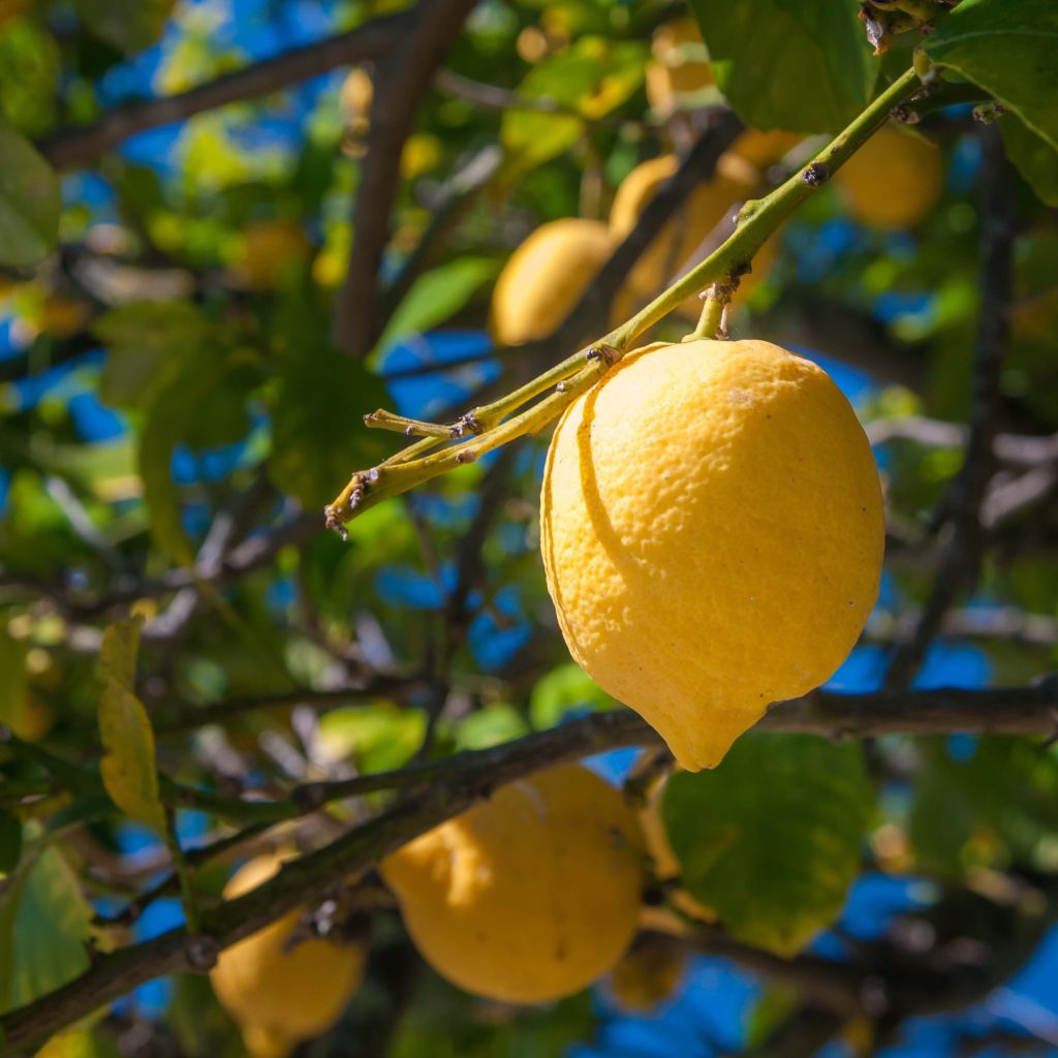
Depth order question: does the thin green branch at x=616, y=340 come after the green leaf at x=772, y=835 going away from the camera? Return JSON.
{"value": false}

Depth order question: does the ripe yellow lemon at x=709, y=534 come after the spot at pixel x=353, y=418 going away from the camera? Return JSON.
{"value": false}

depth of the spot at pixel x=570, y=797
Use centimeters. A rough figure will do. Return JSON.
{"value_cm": 60}

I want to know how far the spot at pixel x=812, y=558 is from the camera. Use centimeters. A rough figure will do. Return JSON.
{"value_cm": 41}

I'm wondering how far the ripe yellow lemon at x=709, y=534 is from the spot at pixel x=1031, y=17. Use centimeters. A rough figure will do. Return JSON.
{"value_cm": 13}

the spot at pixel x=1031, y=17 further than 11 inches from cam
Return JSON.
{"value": true}

